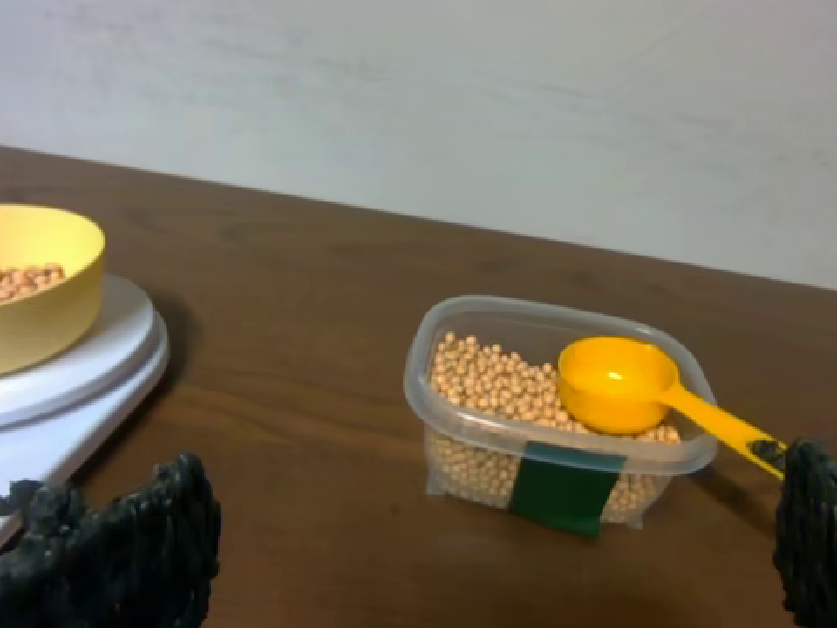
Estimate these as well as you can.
side shift to align with the green label: right by 35 mm
sideways alignment to the bright yellow scoop: right by 75 mm
the white scale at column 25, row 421 from gripper fingertips: 288 mm
